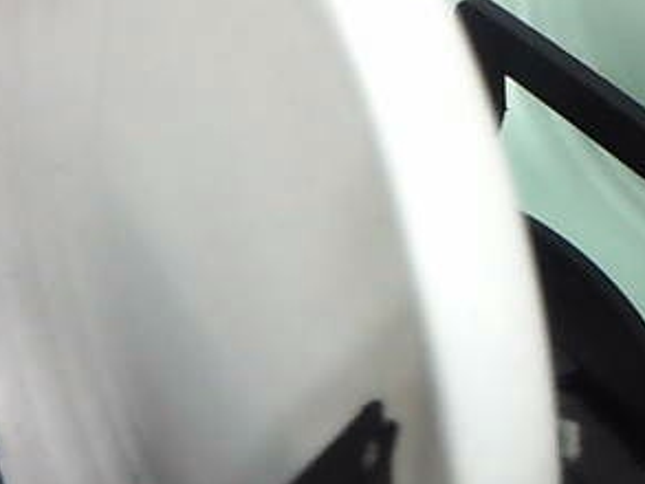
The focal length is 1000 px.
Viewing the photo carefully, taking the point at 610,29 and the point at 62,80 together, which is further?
the point at 610,29

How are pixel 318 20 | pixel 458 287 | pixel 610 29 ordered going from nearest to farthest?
pixel 458 287 < pixel 318 20 < pixel 610 29

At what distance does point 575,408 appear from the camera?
23.7 cm

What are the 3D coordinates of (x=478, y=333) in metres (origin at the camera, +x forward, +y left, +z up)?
(0.084, -0.013, -0.008)

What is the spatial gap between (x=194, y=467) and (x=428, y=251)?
132 mm

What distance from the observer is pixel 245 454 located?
0.610 ft

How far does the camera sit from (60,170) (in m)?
0.231

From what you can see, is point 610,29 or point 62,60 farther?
point 610,29

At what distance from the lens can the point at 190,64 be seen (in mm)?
176

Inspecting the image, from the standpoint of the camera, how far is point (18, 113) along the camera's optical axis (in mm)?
234

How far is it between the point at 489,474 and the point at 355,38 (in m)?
0.039

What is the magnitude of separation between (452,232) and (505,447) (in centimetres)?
1.9

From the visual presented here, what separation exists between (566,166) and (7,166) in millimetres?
137

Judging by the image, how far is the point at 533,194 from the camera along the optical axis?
0.264 metres

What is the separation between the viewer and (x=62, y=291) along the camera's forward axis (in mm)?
242

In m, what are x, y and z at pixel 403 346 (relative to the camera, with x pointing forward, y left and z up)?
(0.143, -0.012, -0.015)

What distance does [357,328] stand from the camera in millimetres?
152

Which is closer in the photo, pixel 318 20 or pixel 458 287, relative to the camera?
pixel 458 287

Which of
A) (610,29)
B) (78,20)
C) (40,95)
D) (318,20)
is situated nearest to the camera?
(318,20)

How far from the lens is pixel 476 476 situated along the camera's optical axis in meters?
0.083

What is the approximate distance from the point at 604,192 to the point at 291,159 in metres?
0.122

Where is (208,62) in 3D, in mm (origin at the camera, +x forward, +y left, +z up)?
(171, 19, 30)
